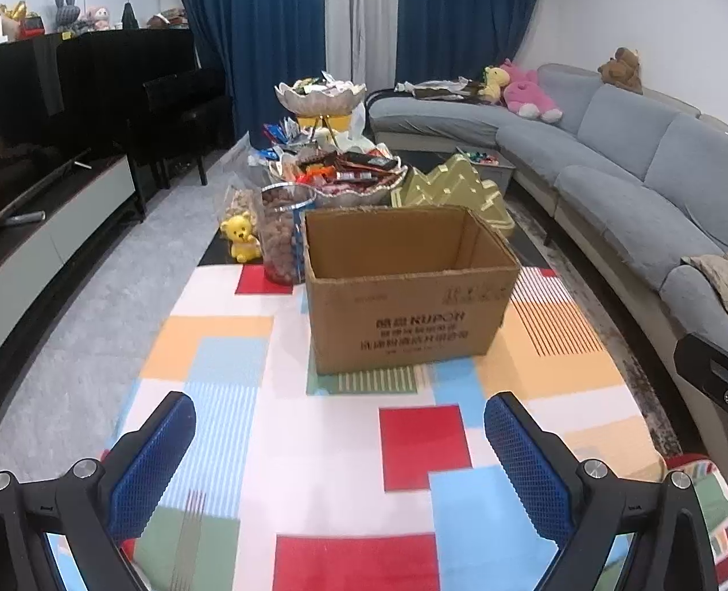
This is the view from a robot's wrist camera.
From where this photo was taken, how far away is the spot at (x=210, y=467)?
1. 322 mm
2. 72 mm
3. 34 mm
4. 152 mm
1
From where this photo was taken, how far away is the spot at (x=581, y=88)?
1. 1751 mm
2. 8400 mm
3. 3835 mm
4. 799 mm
1
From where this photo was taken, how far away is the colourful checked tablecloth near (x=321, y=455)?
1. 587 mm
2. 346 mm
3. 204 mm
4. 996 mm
2
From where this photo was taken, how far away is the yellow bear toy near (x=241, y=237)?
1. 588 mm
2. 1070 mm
1
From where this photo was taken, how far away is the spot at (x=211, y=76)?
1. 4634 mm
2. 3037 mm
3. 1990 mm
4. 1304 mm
3
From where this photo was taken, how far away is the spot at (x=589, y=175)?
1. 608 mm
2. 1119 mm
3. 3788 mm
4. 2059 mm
2
